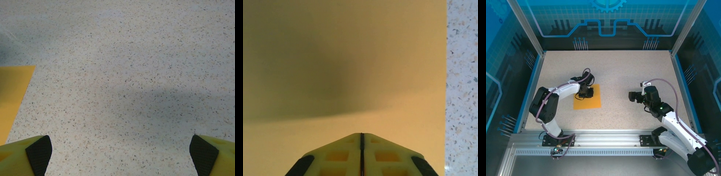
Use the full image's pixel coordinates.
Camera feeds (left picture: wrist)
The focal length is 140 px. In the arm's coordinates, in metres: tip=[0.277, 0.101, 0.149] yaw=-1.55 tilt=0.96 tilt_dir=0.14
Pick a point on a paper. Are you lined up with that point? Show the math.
Paper: pixel (11, 95)
Going straight down, the gripper lands at: (136, 156)
Error right in the image ≈ -0.263 m
Error up in the image ≈ 0.124 m
Image right, in the arm's axes = (cos(yaw), sin(yaw)) = (cos(-1.55), sin(-1.55)) = (0.021, -1.000)
Image up, in the arm's axes = (-sin(yaw), cos(yaw)) = (1.000, 0.021)
Move = error right × image right + error up × image up = -0.263 × (0.021, -1.000) + 0.124 × (1.000, 0.021) = (0.118, 0.266) m
Goal = tip + move = (0.277, 0.101) + (0.118, 0.266) = (0.395, 0.367) m
Distance to move = √(0.118² + 0.266²) = 0.291 m
Lined up (within 0.02 m)? 0.291 ≥ 0.02, so no
